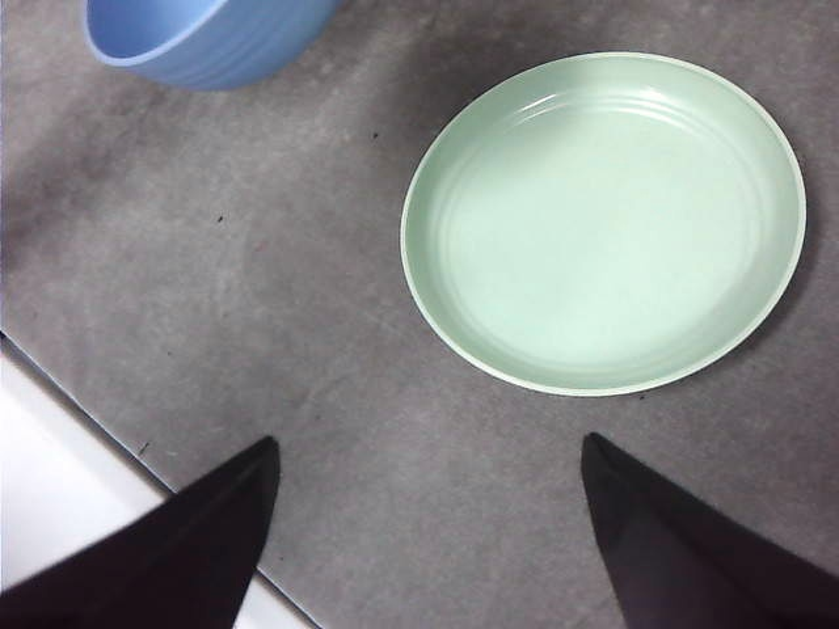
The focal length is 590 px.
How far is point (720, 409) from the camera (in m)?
0.277
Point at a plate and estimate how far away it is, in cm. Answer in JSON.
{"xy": [603, 223], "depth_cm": 32.6}
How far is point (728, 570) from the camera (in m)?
0.074
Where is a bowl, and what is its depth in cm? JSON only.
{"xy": [197, 39], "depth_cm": 23.7}
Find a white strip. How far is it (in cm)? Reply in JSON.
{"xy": [80, 524], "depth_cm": 35.0}
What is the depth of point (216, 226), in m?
0.409
